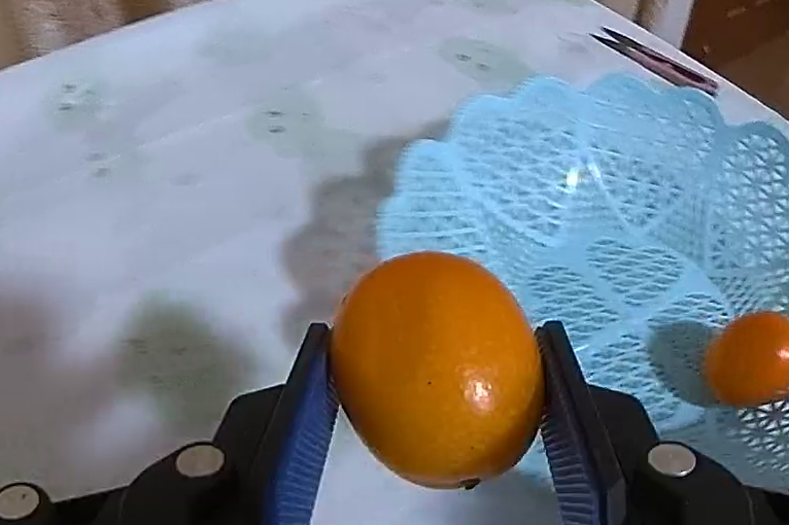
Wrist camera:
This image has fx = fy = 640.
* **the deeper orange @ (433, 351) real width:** 3 centimetres.
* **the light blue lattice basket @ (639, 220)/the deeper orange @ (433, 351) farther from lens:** The light blue lattice basket.
